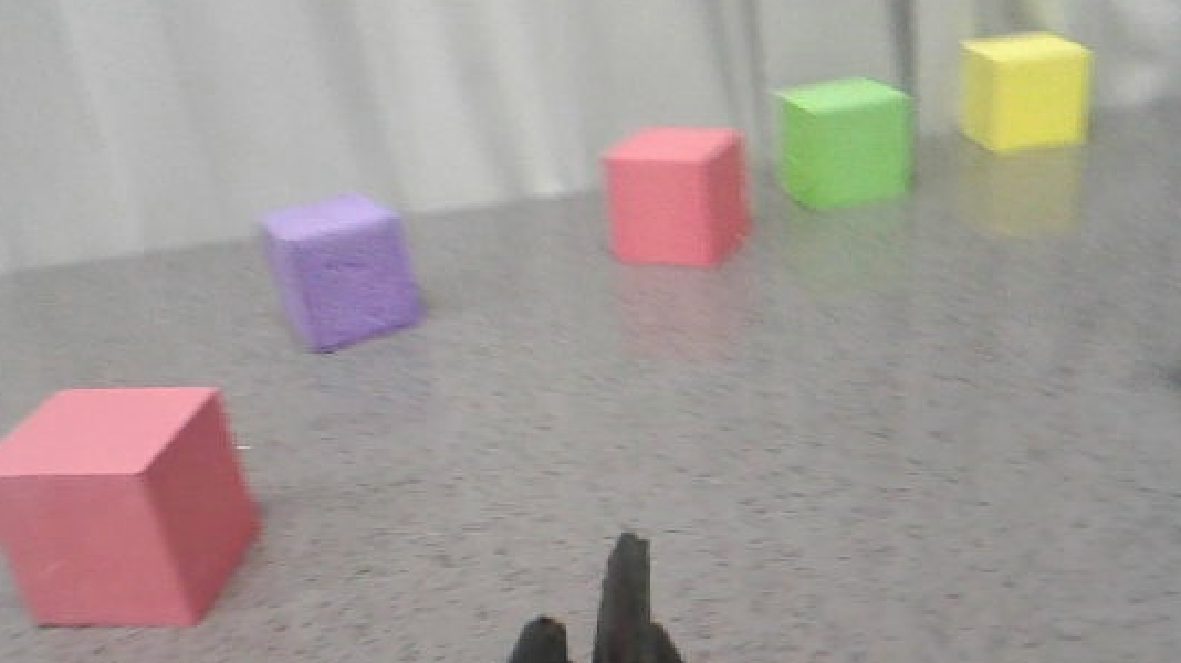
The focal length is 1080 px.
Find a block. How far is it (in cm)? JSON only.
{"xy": [113, 500], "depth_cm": 34.1}
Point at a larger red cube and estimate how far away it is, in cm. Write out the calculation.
Position in the image: (675, 180)
Edges: (609, 196), (746, 196)
Apparent size = 746 - 609 = 137 px
Actual size ≈ 8.0 cm
Depth = focal length × actual size / apparent size = 1080 × 8.0 / 137 = 63.1 cm
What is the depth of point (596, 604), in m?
0.351
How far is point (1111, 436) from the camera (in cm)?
40.8
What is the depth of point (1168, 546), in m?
0.347
